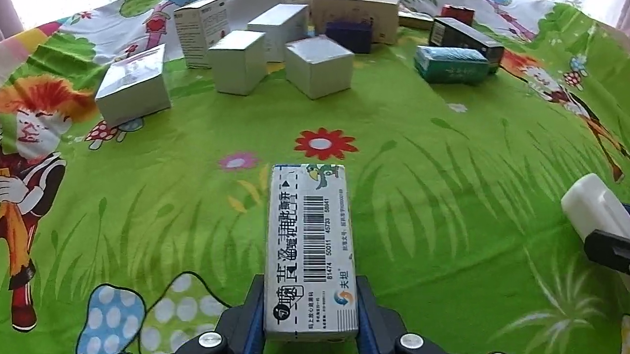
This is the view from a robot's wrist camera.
which one closer to camera, the barcode-printed box seen at (309, 269) or the tall printed box seen at (201, 21)?
A: the tall printed box
B: the barcode-printed box
=> B
Depth-wise, the green cartoon cloth or the dark blue box seen at (355, 36): which comes first?
A: the green cartoon cloth
B: the dark blue box
=> A
How far is the tall printed box seen at (201, 21) from the green cartoon cloth seen at (142, 227)?
A: 34.3 cm
B: 59.2 cm
C: 102.0 cm
D: 19.9 cm
=> D
Quick check: how far is the barcode-printed box seen at (309, 269) from the dark blue box seen at (355, 36)?
A: 41.1 cm
B: 26.1 cm
=> B
